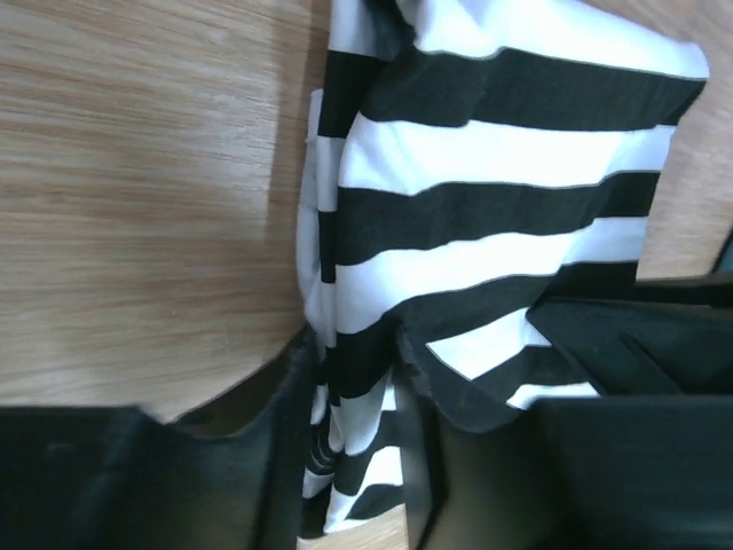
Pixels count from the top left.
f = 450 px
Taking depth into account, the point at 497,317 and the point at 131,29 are 15.1 cm apart.
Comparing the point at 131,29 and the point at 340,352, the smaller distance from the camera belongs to the point at 131,29.
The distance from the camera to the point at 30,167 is 8.9 cm.
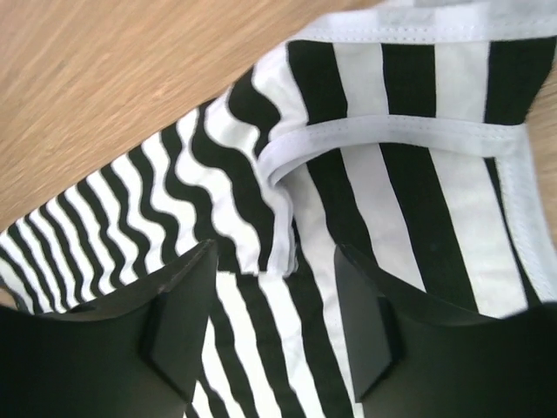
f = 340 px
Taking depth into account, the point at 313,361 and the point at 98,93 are 24.5 cm apart.
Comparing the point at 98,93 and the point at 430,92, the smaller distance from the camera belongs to the point at 430,92.
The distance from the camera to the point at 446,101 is 13.7 cm.
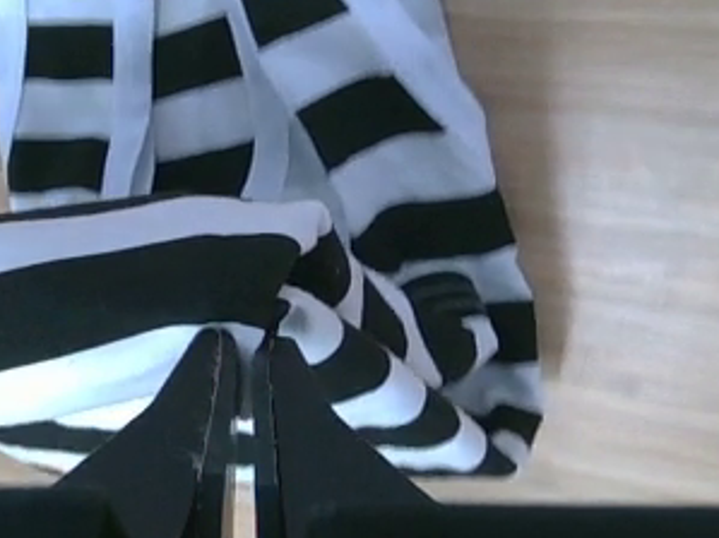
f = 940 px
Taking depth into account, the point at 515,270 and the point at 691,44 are 7.3 cm apart.
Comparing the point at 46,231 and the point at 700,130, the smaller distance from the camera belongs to the point at 46,231.
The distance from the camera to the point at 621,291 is 27.2 cm.
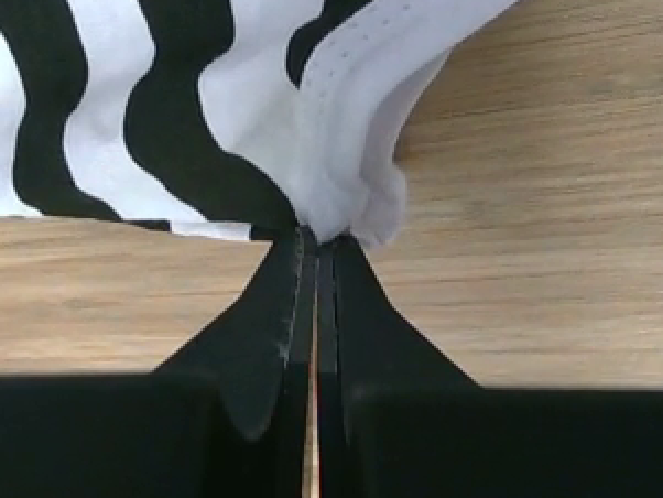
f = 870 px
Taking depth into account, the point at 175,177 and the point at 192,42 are 2.7 cm apart.
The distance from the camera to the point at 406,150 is 15.5 cm.
